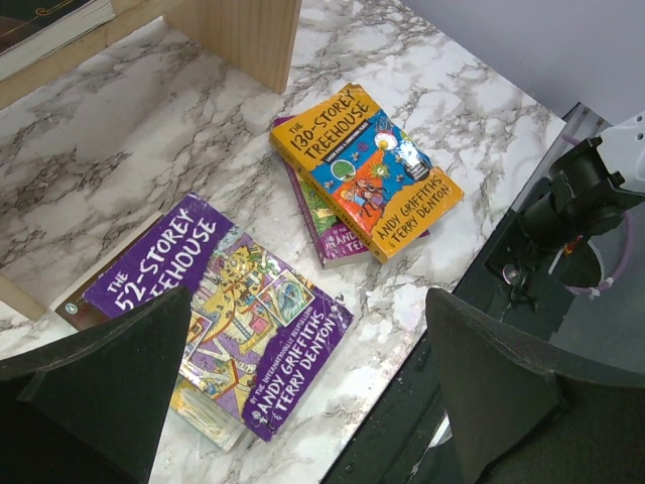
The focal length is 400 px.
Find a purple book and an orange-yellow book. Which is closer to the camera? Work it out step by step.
Purple book: pixel (265, 330), depth ≈ 34.5 cm
Orange-yellow book: pixel (381, 186), depth ≈ 44.5 cm
Compare the depths: 34.5 < 44.5
Closer to the camera: purple book
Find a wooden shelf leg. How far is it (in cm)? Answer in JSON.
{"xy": [249, 32], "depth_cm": 48.6}
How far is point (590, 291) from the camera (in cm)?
49.8
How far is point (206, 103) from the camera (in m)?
0.50
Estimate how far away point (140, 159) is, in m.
0.44
